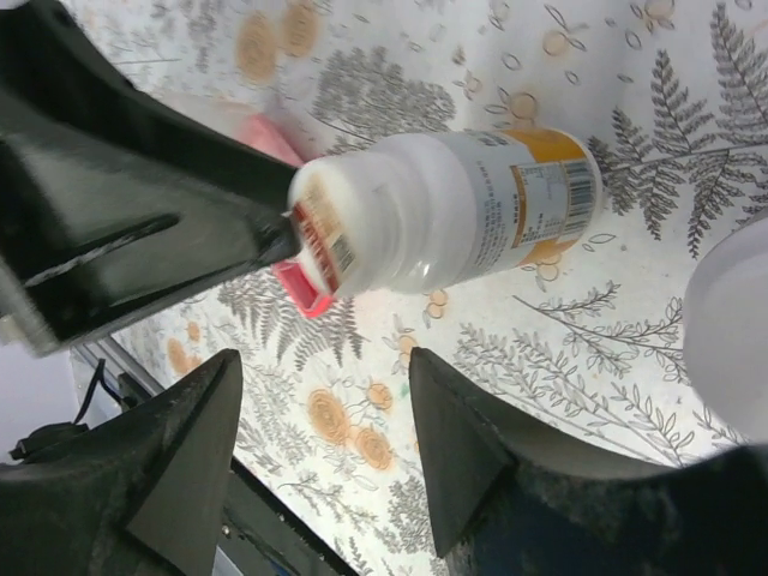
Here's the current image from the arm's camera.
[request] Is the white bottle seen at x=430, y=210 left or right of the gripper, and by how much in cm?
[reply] Right 3 centimetres
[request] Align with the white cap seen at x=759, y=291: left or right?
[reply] Right
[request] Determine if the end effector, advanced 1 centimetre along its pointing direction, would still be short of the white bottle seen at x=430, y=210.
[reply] Yes
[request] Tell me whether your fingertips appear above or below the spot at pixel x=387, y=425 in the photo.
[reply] Above
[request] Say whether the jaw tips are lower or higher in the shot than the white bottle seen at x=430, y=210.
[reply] Lower
